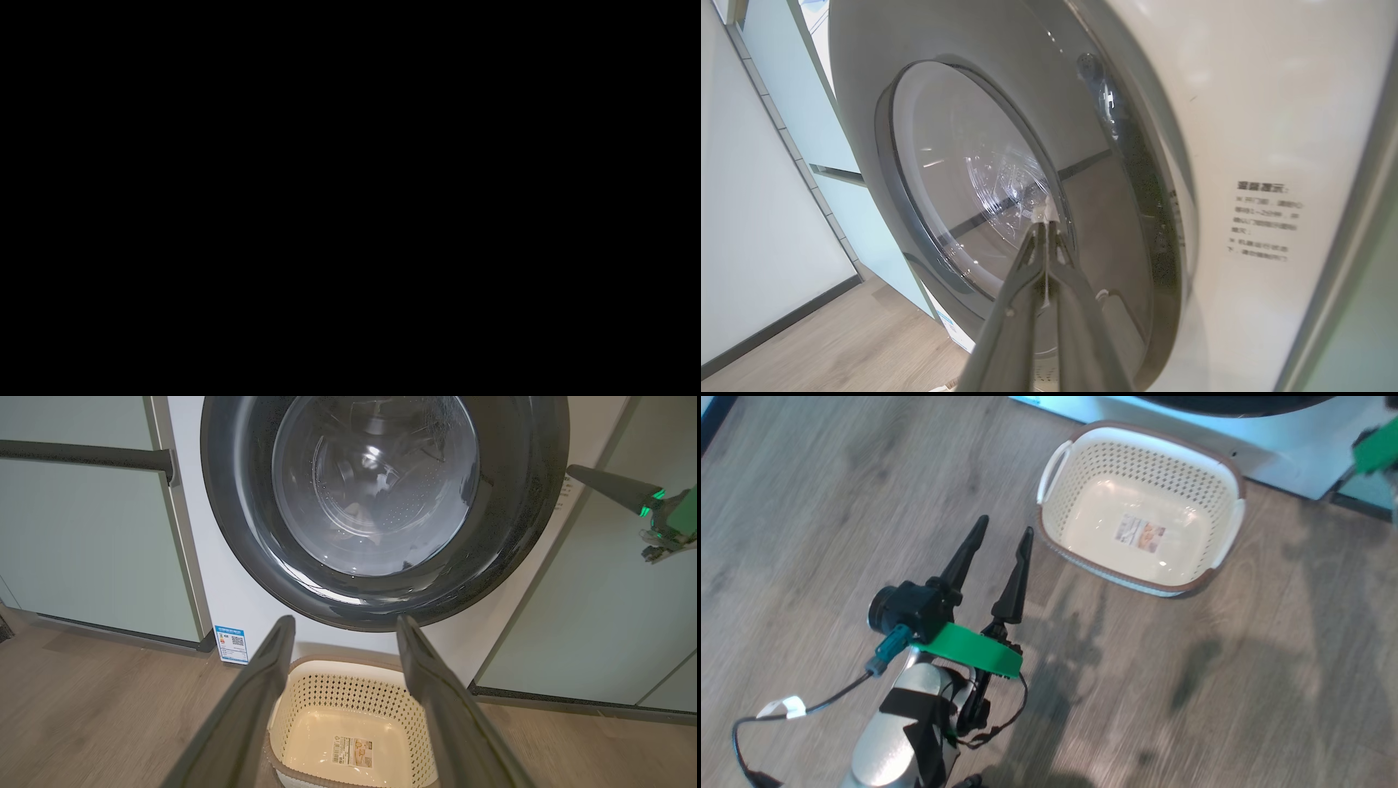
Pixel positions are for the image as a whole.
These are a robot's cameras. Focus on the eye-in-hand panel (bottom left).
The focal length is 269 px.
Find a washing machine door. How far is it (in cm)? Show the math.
Position in the image: (517, 532)
Edge pixels: (213, 513), (551, 513)
Size in the image = 551 - 213 = 338 px
Physical size: about 48.1 cm
Depth = focal length * physical size / size in the image = 269 * 48.1 / 338 = 38.3 cm
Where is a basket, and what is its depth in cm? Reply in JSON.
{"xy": [327, 689], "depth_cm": 58.2}
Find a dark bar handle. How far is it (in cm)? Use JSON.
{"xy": [81, 454], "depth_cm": 40.9}
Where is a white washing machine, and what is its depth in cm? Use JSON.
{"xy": [245, 614], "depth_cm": 55.6}
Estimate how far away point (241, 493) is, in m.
0.406
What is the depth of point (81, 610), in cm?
60.9
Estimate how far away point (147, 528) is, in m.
0.469
